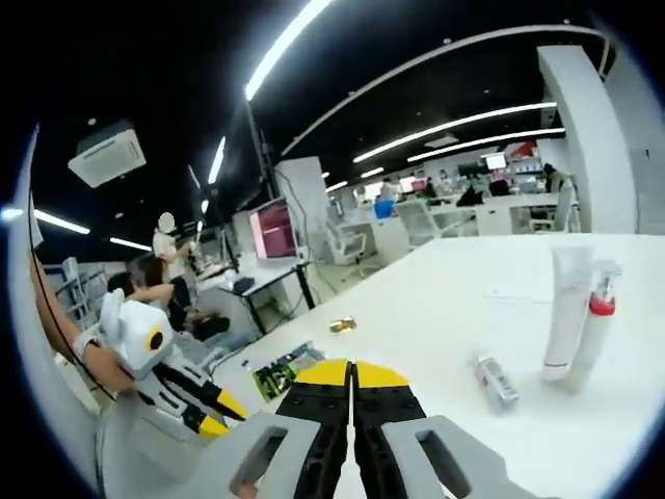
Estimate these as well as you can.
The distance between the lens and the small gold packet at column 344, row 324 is 51.9 cm.
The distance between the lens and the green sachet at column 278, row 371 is 38.4 cm.
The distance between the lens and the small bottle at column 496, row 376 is 20.3 cm.
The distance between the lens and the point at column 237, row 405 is 18.8 cm.
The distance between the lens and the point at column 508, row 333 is 30.1 cm.
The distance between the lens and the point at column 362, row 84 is 226.9 cm.
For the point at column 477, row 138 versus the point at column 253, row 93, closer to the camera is the point at column 253, row 93.
